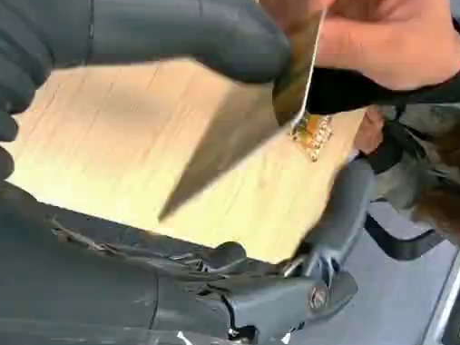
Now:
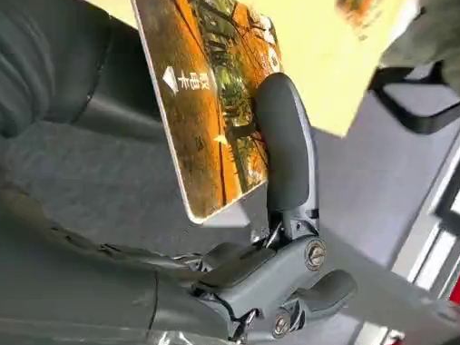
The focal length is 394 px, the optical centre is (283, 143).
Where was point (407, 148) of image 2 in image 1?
[403, 271]
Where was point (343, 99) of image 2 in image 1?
[294, 228]
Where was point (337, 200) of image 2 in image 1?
[327, 329]
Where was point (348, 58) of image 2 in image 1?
[298, 182]
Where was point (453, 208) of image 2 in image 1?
out of view
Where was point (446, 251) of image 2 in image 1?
out of view
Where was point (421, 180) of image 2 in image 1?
[422, 303]
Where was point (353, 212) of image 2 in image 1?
[347, 343]
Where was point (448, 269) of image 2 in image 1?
out of view
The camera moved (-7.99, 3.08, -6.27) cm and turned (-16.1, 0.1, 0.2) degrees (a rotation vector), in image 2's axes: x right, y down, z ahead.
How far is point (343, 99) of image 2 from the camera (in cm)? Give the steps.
Same point in image 1: (294, 228)
Lens distortion: small
With the camera's turn undone = (294, 228) rotated by (16.1, -0.1, -0.2) degrees = (293, 116)
Shift in x = 293 - 343 = -50 px
Pixels from centre = 293 - 283 = 10 px
Depth = (focal length * move right - pixels from centre * move ahead) / shift = (394 * (-7.99) - 10 * (-6.27)) / (-50) = (-3148.06 - (-62.7)) / (-50) = -3085.36 / (-50) = 61.7 cm
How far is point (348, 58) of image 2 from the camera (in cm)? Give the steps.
Same point in image 1: (298, 182)
Lens distortion: small
With the camera's turn undone = (298, 182) rotated by (16.1, -0.1, -0.2) degrees = (297, 70)
Shift in x = 297 - 348 = -51 px
Pixels from centre = 297 - 283 = 14 px
Depth = (focal length * move right - pixels from centre * move ahead) / shift = (394 * (-7.99) - 14 * (-6.27)) / (-51) = (-3148.06 - (-87.78)) / (-51) = -3060.28 / (-51) = 60.0 cm
